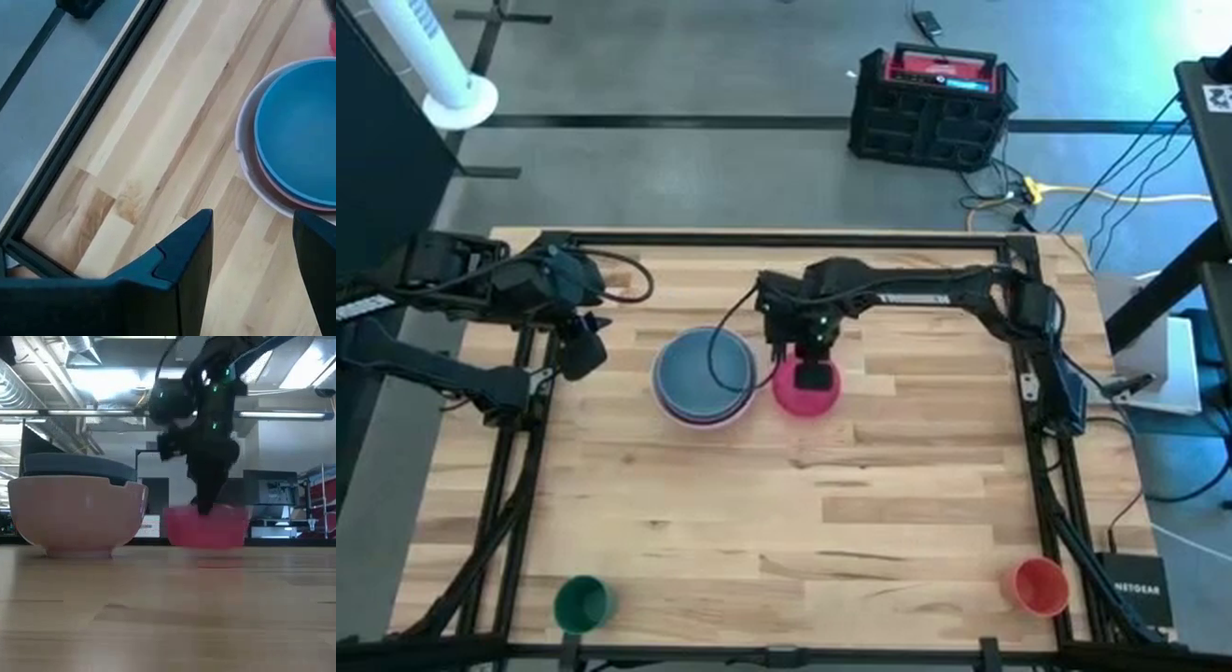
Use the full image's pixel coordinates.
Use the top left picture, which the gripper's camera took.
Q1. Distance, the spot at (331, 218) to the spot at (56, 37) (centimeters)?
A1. 168.5 cm

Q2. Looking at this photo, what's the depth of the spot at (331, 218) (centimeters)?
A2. 27.3 cm

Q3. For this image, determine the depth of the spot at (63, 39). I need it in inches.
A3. 63.7 in

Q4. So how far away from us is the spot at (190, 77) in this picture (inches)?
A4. 17.8 in

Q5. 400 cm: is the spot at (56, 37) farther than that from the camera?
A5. nope

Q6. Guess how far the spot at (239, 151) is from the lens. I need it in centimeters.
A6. 31.6 cm

